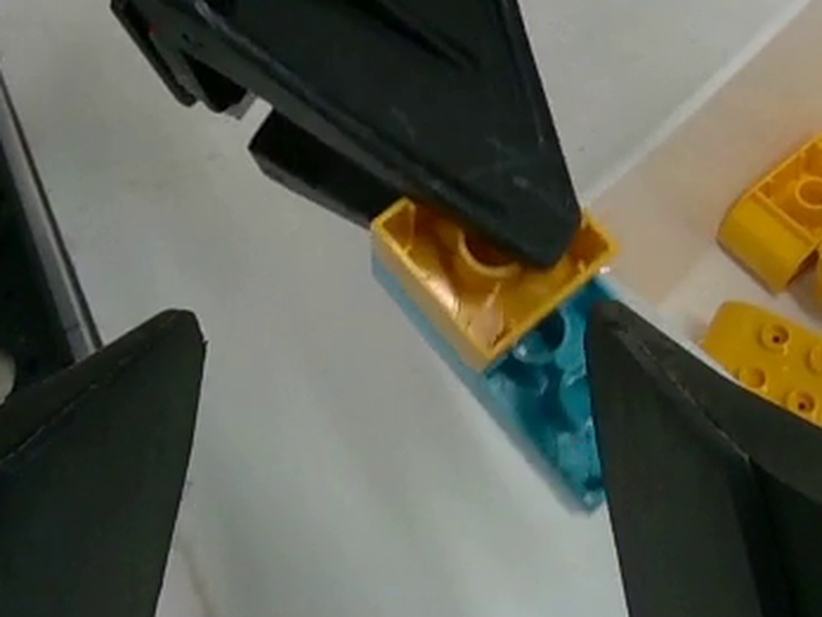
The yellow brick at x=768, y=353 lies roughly 0.19 meters from the fingertips.
